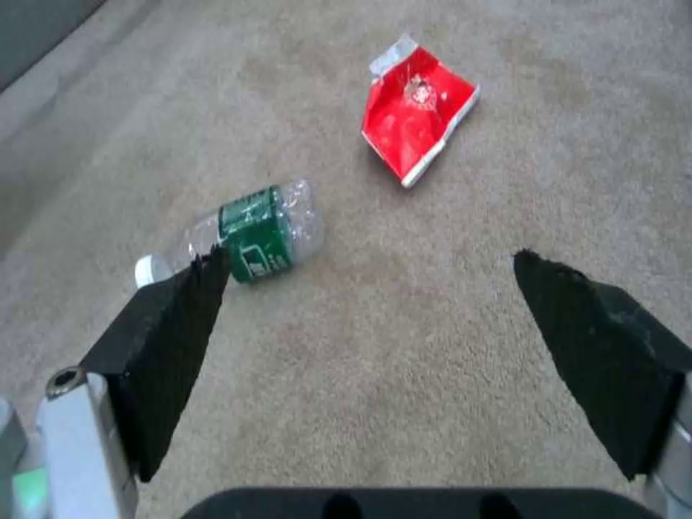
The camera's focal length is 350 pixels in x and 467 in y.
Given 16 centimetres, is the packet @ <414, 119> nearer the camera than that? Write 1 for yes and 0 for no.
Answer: 0
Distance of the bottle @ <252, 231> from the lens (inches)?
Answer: About 12.2 inches.
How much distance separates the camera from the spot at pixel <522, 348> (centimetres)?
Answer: About 27.7 centimetres.
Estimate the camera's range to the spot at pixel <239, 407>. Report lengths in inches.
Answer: About 11.4 inches.
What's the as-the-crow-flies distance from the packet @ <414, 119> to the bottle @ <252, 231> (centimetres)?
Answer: About 19.6 centimetres.
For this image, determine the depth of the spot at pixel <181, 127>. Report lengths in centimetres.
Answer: About 51.7 centimetres.
